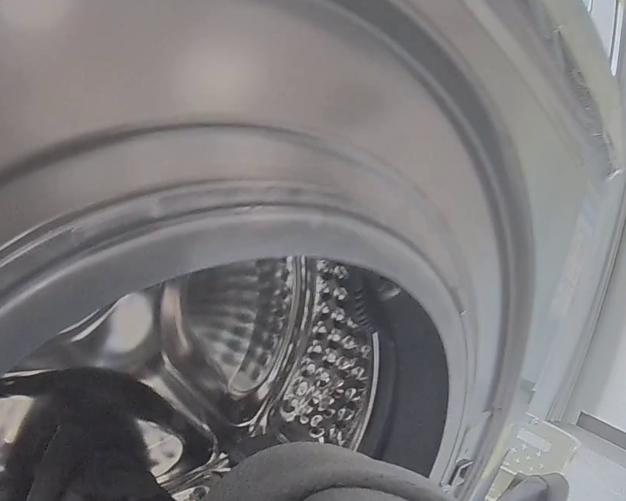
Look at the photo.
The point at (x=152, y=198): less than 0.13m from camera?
Yes

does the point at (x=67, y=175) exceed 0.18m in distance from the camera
No

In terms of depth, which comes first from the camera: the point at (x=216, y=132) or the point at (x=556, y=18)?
Between the point at (x=556, y=18) and the point at (x=216, y=132), the nearer to the camera turns out to be the point at (x=216, y=132).

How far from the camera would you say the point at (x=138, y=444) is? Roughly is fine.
The distance from the camera to the point at (x=138, y=444) comes out to 0.41m.

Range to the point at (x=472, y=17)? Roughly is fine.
The distance from the camera to the point at (x=472, y=17) comes out to 0.15m.

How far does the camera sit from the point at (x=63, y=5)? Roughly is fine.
In camera coordinates, the point at (x=63, y=5) has a depth of 0.07m.

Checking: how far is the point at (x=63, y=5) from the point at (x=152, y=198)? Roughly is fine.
Going straight from the point at (x=63, y=5) to the point at (x=152, y=198) covers 0.05m.

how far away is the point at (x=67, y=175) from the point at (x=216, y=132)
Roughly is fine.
In the real scene, the point at (x=216, y=132) and the point at (x=67, y=175) are separated by 0.04m, point to point.

